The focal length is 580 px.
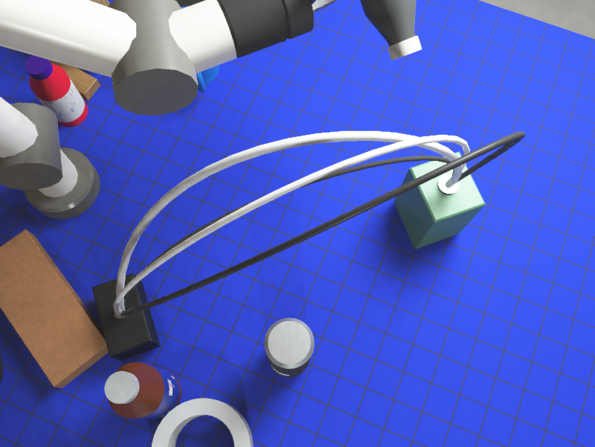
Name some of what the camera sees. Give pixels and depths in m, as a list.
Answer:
- box (47, 311): 0.716 m
- bottle (142, 391): 0.575 m
- can (289, 346): 0.604 m

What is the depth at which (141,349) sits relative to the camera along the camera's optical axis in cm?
71.0

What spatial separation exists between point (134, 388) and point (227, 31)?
0.340 m

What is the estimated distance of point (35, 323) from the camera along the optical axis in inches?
28.00

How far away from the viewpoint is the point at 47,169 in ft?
2.172

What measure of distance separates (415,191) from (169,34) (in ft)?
1.161

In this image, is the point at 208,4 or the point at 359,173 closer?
the point at 208,4

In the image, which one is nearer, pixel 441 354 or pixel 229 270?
pixel 229 270

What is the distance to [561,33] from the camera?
2.936ft

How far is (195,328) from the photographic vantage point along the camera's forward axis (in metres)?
0.742

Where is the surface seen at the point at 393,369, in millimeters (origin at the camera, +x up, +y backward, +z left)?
(-185, -728, -122)

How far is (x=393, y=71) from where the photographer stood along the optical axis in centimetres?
86.9

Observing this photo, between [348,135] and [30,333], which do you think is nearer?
[348,135]

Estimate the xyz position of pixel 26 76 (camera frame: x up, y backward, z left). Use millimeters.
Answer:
(218, -858, 403)

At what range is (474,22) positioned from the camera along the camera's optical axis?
2.950 feet

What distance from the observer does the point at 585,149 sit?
83.1 centimetres

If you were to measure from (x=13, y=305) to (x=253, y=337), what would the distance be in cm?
30.0

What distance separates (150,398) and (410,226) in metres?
0.389
